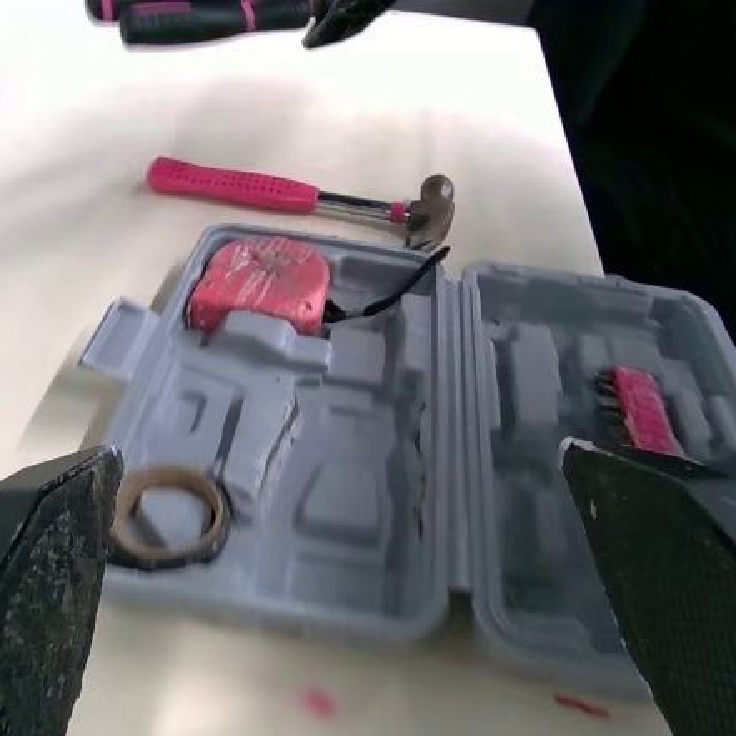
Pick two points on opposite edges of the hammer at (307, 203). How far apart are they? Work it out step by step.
Actual size ≈ 14.1 cm
Opposite edges: (205, 197), (451, 213)
Size in the image = √((451 − 205)² + (213 − 197)²) = 247 px
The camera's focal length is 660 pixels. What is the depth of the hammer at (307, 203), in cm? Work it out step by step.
Distance from the camera = focal length × actual size / size in the image = 660 × 14.1 / 247 = 37.7 cm
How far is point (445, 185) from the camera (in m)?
0.374
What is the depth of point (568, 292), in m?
0.310
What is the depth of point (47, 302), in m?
0.319
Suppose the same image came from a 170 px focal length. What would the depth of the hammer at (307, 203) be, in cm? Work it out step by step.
Distance from the camera = focal length × actual size / size in the image = 170 × 14.1 / 247 = 9.7 cm
